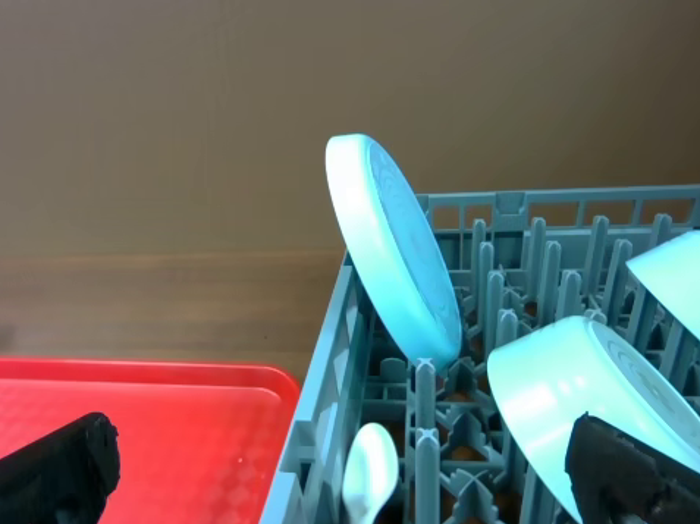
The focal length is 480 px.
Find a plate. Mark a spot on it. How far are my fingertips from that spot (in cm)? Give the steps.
Where the fingertips would meet: at (341, 437), depth ≈ 9.5 cm
Plate: at (389, 251), depth ≈ 26.6 cm
Ahead = object depth − fingertip depth = 26.6 − 9.5 = 17.1 cm
Right of the fingertips ≈ 2.7 cm
Down from the fingertips ≈ -4.1 cm
Distance = √(ahead² + right² + down²) = √(17.1² + 2.7² + (-4.1)²) = 17.8 cm
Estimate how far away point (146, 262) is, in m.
0.663
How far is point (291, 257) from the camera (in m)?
0.631
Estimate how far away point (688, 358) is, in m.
0.276
